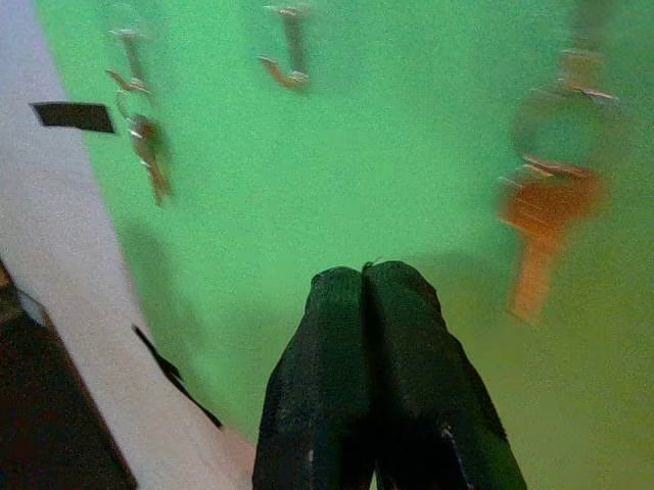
Input: Please tell me the depth of the spot at 174,440 as seen from the camera. I need it in inches.
Output: 17.8 in
Input: what is the distance from camera to the spot at 513,254 minus the distance to the spot at 400,294
I need it in inches.
Output: 1.2 in
Input: The spot at 601,86 or the spot at 95,294, which one's closer?
Output: The spot at 601,86
Input: I'd like to know which is nearer the camera: the spot at 360,346 or the spot at 146,327.
Output: The spot at 360,346
